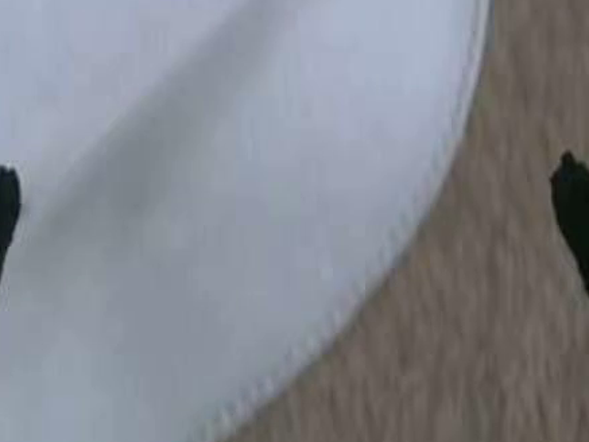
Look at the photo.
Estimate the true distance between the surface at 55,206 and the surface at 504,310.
9.4 cm
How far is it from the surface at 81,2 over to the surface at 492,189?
8.9 cm
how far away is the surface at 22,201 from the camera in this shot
13.1 cm
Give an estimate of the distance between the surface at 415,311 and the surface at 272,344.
3.0 cm
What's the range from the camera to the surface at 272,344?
13.7 cm
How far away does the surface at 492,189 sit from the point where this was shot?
13.9 cm
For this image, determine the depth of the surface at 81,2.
13.1 cm
